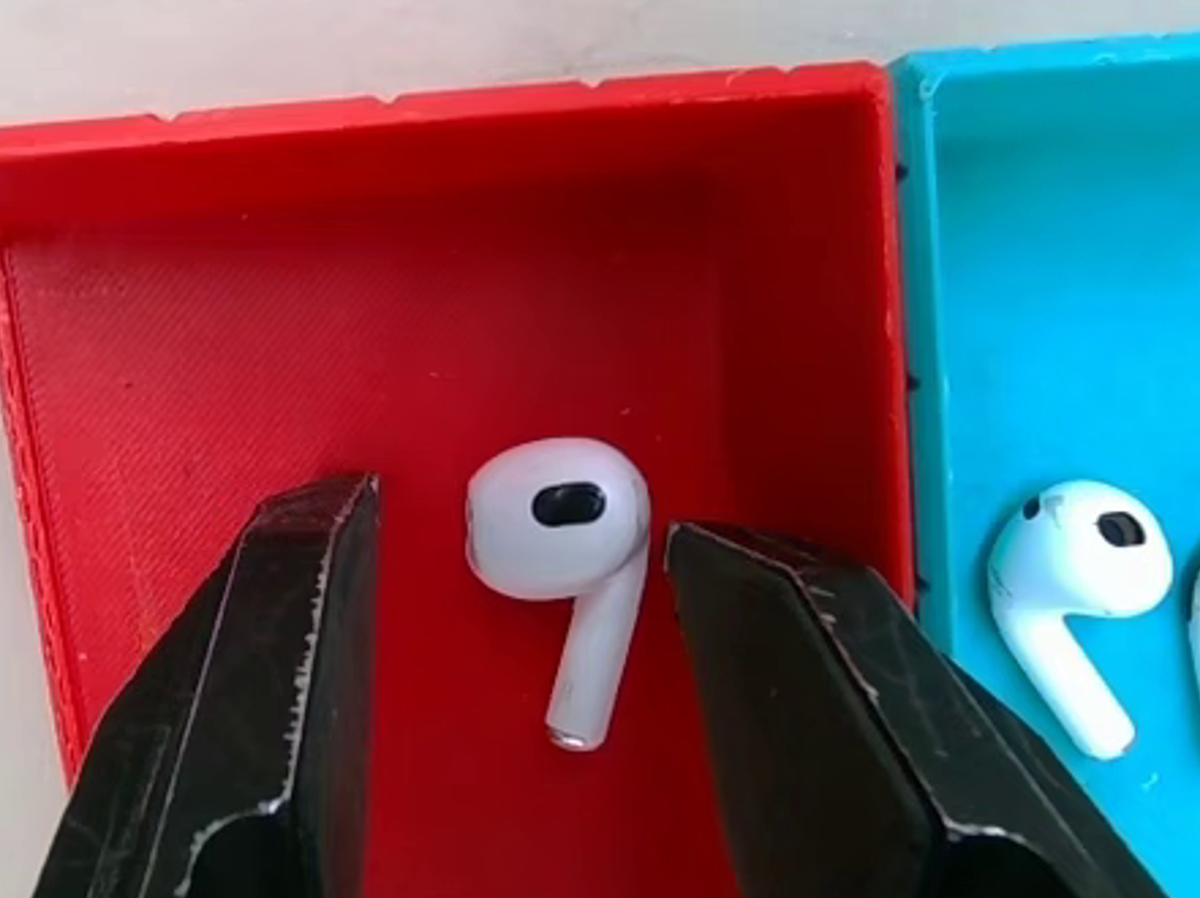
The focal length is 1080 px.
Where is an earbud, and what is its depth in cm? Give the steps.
Pixel: (1087, 548)
Endpoints: (1048, 704), (1101, 484)
Span in pixels = √((1101 − 1048)² + (704 − 484)²) = 226 px
Real span ≈ 2.4 cm
Distance = focal length × real span ÷ span in pixels = 1080 × 2.4 ÷ 226 = 11.5 cm
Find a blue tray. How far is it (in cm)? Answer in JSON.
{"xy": [1122, 205], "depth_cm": 11.1}
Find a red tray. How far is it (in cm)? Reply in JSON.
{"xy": [246, 303], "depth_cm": 10.2}
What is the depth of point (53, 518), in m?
0.10
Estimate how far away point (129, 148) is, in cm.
7.3
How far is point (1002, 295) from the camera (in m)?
0.11
